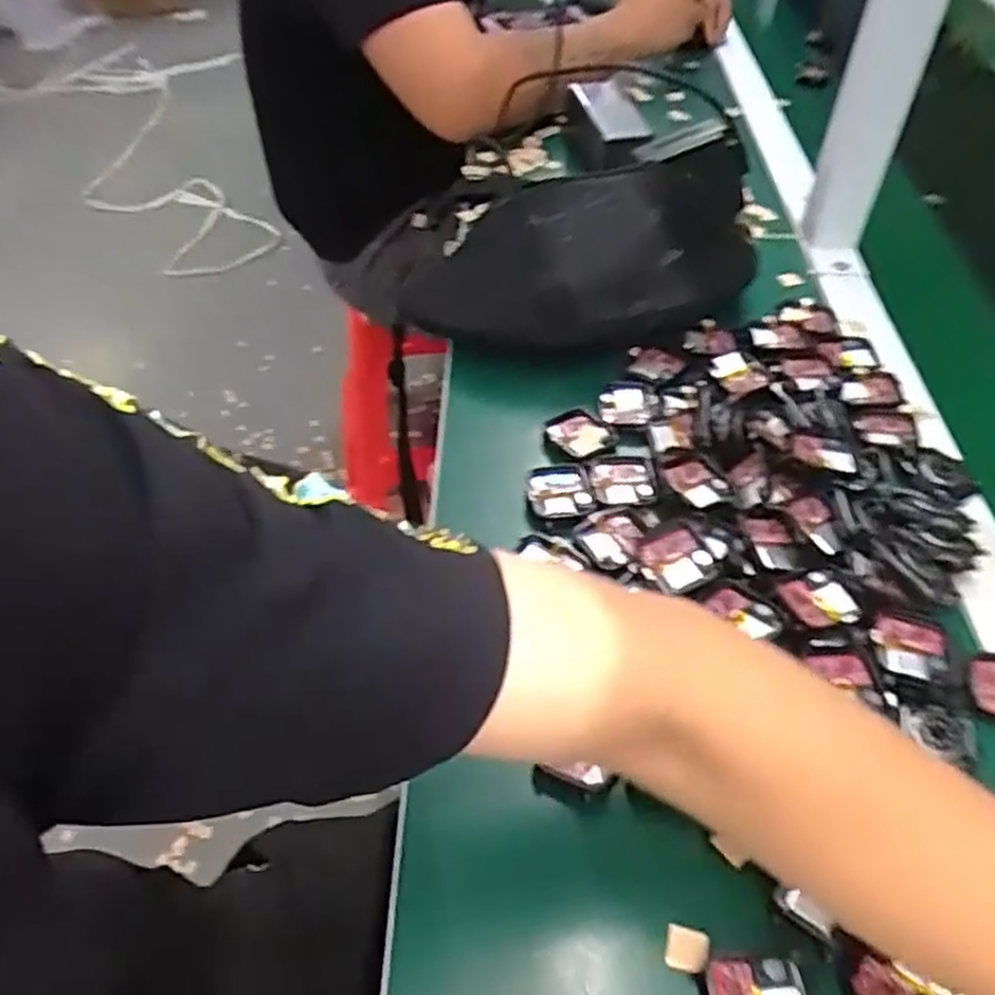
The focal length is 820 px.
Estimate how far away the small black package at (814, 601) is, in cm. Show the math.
Opposite edges: (780, 601), (856, 601)
Physical span ≈ 4.0 cm
Span in pixels = 856 - 780 = 76 px
Depth = focal length * physical span / span in pixels = 820 * 4.0 / 76 = 43.2 cm
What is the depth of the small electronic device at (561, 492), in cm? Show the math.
Opposite edges: (525, 493), (592, 493)
Physical span ≈ 4.1 cm
Span in pixels = 592 - 525 = 67 px
Depth = focal length * physical span / span in pixels = 820 * 4.1 / 67 = 50.2 cm
